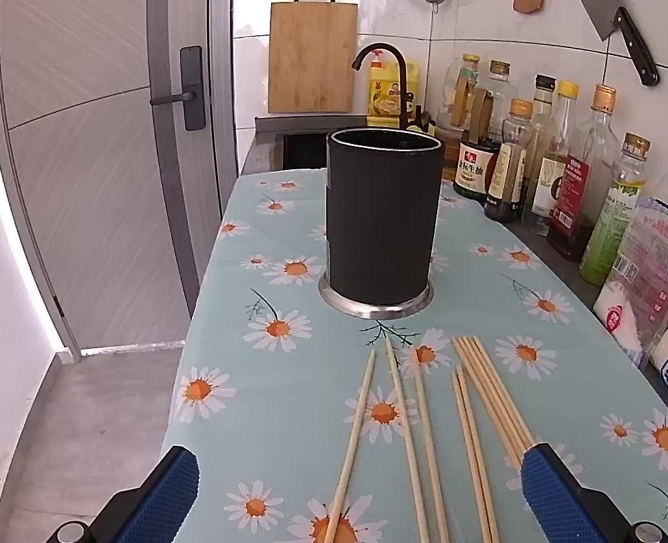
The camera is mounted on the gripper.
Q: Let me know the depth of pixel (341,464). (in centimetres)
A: Approx. 24.5 centimetres
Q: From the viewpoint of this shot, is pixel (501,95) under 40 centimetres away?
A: No
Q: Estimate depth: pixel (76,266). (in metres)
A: Approx. 1.359 metres
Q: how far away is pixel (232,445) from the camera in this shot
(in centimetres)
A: Approx. 25.7 centimetres
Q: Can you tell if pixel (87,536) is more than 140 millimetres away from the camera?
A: No
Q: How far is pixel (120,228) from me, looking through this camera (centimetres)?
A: Approx. 132.5 centimetres
